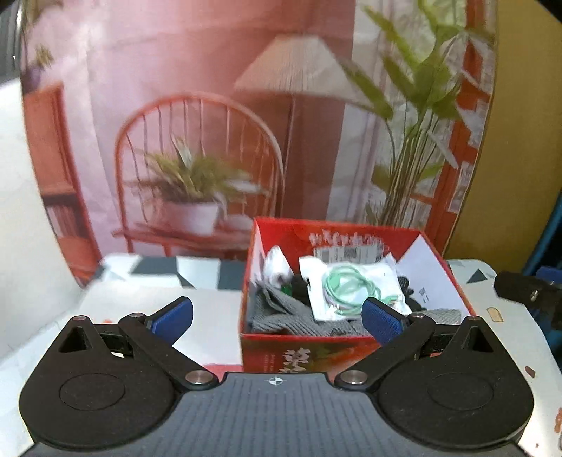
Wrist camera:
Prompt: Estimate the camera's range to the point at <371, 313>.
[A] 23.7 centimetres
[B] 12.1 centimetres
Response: B

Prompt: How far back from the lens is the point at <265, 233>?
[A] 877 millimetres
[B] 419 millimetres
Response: B

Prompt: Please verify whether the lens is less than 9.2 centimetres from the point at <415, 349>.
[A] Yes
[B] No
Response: A

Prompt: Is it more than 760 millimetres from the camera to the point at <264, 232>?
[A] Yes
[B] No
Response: B

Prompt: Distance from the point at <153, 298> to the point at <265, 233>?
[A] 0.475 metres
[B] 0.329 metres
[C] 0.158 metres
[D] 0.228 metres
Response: D

